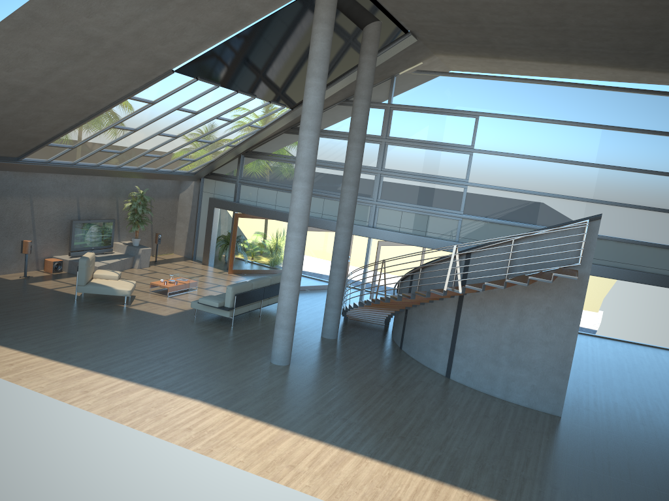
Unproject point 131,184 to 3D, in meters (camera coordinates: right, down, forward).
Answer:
(-6.39, -2.07, 18.26)

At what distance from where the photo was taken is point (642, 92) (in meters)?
14.3

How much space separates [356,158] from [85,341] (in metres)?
6.52

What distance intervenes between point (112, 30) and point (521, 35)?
8.25 m

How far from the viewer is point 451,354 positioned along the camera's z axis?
37.5 ft

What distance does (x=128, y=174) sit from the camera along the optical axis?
653 inches

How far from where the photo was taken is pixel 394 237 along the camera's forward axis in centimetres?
1613

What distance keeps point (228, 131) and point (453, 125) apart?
613 centimetres

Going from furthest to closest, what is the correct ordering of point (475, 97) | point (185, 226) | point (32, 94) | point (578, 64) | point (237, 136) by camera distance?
point (185, 226) → point (237, 136) → point (475, 97) → point (578, 64) → point (32, 94)

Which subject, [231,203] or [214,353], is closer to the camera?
[214,353]

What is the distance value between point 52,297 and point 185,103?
17.7 feet

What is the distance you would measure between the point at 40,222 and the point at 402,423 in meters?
11.5

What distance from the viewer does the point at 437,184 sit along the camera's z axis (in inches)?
624

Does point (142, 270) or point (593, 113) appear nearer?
point (593, 113)

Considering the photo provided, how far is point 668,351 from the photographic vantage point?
16.3 metres

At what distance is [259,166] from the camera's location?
60.2 feet

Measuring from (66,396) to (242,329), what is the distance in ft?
15.8

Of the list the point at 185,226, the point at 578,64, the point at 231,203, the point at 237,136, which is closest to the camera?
the point at 578,64

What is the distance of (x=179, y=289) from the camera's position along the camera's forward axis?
15185 millimetres

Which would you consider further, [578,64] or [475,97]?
[475,97]

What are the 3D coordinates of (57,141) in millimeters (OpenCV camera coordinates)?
(-6169, -2420, 12888)

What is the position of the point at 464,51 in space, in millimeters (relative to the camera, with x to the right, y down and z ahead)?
(3291, -5023, 14628)

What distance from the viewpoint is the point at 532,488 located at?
299 inches
